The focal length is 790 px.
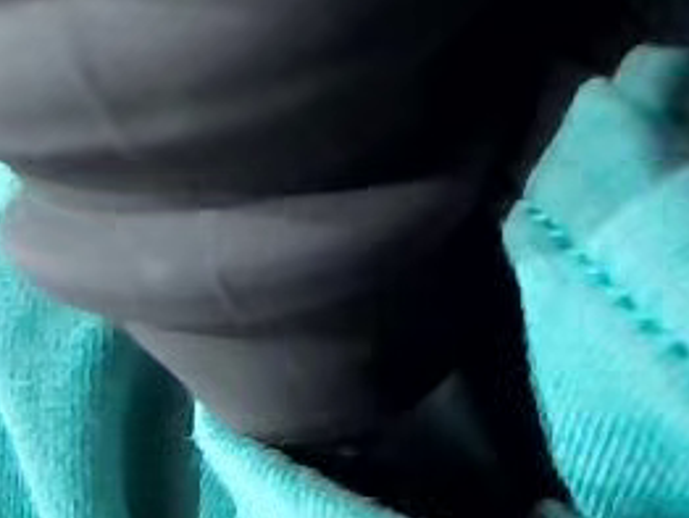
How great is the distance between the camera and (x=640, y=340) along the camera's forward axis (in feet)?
0.186

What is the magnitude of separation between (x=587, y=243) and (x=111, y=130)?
0.035 meters

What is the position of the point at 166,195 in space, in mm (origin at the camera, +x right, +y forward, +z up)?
(-13, 65, 5)

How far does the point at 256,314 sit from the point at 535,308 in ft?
0.072

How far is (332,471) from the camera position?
0.073m

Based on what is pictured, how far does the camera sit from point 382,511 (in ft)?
0.220

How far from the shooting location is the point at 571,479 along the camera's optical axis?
0.204ft

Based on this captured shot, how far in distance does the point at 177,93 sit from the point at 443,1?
1.9cm

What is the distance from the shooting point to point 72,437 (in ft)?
0.271

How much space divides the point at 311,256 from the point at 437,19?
0.020m

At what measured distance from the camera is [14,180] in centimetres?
8.4

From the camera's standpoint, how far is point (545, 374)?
0.199 ft

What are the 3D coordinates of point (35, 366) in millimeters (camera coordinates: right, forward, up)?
(-29, 83, -11)

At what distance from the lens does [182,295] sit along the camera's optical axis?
0.217 ft

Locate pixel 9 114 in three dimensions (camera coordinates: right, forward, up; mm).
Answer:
(-23, 62, 10)

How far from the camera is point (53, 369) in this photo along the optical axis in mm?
82
